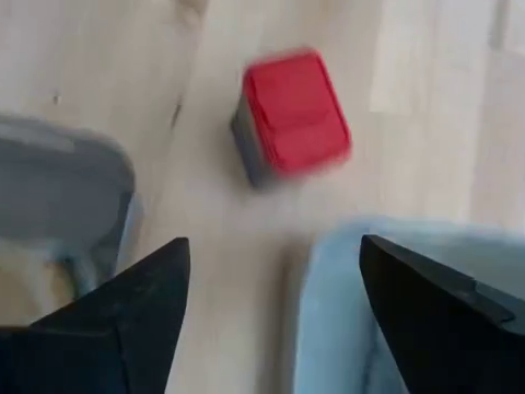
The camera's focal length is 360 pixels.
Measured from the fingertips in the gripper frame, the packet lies 2 centimeters right, 3 centimeters up and 8 centimeters forward.
